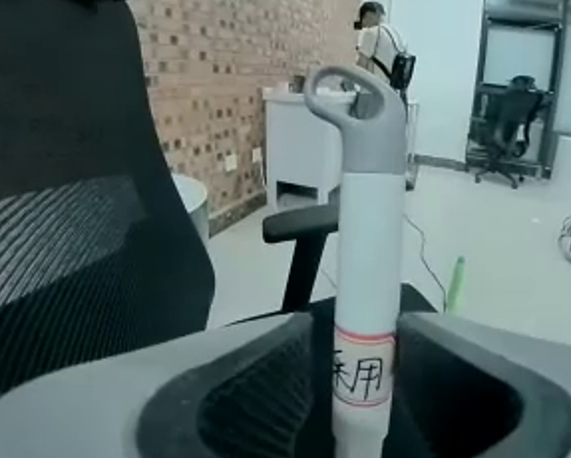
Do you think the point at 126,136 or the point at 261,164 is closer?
the point at 126,136

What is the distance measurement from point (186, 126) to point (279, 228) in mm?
1102

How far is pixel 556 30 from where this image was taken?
190.8 centimetres

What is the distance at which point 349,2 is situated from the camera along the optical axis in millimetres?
2439

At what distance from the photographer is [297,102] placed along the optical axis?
1727 mm

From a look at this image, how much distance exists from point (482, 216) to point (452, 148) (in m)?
1.340

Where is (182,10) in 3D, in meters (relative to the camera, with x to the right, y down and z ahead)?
(-0.511, -0.946, 1.134)

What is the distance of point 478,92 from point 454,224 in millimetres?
1874

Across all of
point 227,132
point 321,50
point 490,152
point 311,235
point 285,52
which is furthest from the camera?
point 490,152

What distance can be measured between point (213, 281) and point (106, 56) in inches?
13.03

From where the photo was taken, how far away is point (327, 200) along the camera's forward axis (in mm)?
1974

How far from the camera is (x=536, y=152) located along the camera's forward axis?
8.446ft

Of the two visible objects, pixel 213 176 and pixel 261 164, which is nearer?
pixel 213 176

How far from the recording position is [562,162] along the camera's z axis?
2.167 m

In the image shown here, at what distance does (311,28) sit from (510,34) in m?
2.279

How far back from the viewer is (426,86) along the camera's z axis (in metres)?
2.742

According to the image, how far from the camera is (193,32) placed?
1.234 meters

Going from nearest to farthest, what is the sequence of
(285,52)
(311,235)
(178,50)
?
1. (311,235)
2. (178,50)
3. (285,52)

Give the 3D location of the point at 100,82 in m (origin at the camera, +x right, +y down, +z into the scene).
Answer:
(-0.183, -0.130, 0.253)

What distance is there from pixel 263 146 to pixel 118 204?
1.796 m

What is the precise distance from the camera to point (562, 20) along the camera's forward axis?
1.820 metres

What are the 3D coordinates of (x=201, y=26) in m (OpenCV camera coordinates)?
(-0.445, -0.949, 1.259)

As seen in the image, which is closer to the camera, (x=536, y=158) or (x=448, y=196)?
(x=448, y=196)
